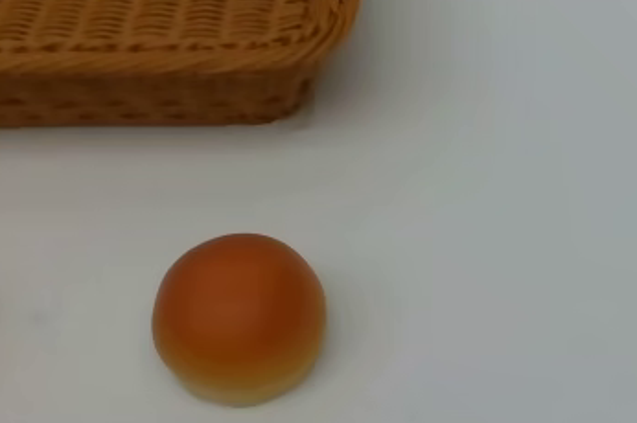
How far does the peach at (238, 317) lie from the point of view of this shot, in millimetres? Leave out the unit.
412
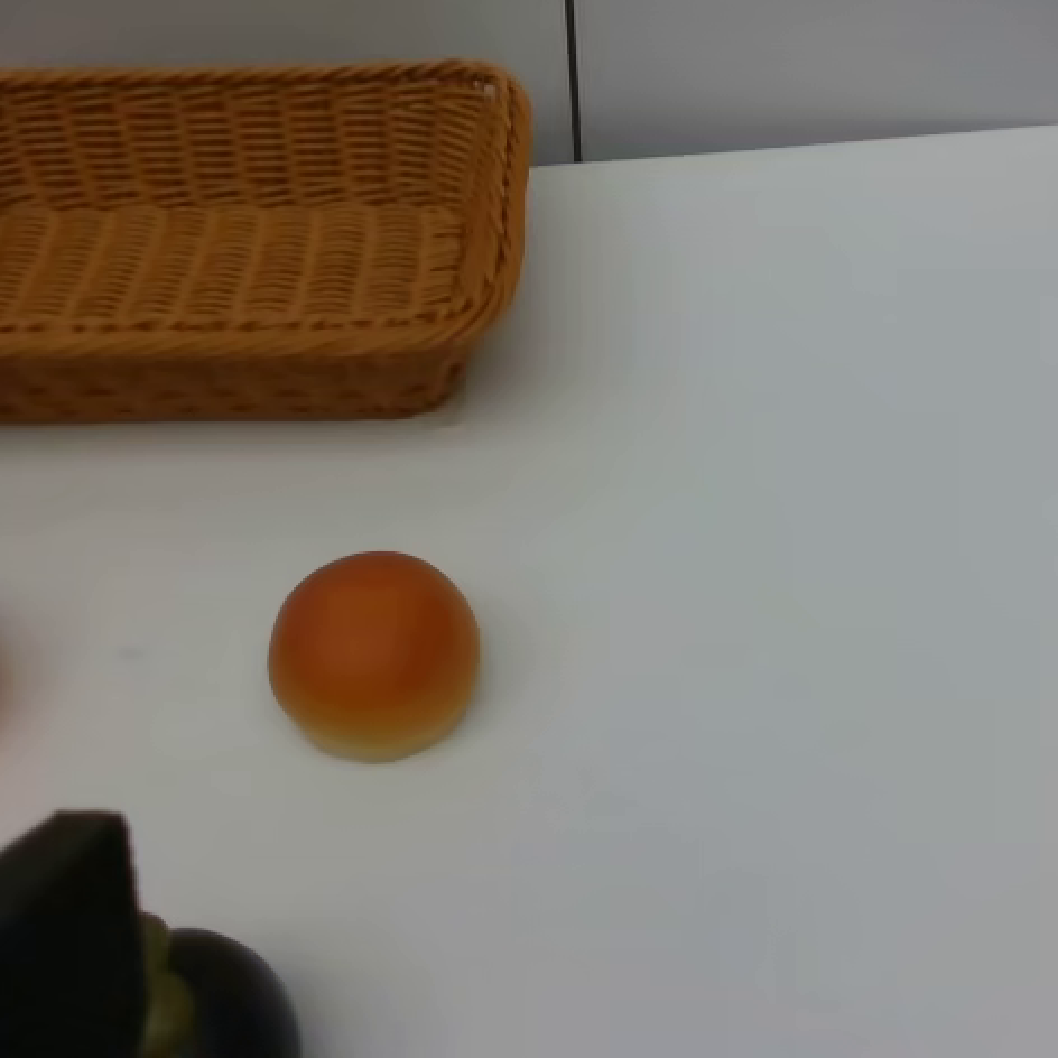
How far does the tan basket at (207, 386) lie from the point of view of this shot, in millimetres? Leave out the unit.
525
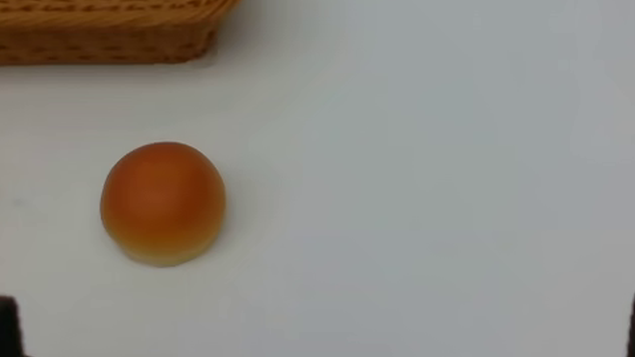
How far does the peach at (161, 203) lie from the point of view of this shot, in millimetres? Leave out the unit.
412
